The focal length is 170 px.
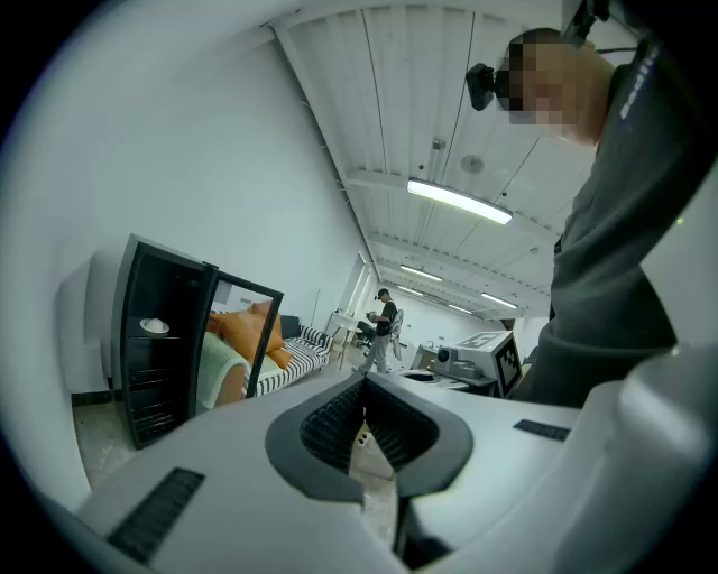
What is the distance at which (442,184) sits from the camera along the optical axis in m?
1.773

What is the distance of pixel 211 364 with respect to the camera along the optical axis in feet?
2.420

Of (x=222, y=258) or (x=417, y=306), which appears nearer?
(x=222, y=258)

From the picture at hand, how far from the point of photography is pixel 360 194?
2620 millimetres

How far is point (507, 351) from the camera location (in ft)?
0.516

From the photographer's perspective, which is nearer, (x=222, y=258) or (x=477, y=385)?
(x=477, y=385)

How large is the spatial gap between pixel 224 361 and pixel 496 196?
2.904 m

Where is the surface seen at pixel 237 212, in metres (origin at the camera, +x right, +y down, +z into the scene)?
(-0.966, -0.592, 1.085)

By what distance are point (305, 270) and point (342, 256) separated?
1.113 metres

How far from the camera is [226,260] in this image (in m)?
1.131

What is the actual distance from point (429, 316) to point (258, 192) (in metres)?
4.958

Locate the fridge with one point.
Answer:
[158,349]

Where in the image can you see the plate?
(153,326)

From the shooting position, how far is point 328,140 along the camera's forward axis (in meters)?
1.507

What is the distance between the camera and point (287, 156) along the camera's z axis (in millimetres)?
1296

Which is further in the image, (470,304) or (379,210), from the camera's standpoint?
(470,304)

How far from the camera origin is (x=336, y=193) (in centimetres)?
231.3

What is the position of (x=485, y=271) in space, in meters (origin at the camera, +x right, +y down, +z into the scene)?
(2.734, -0.358, 3.244)

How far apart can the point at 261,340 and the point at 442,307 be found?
5.017m
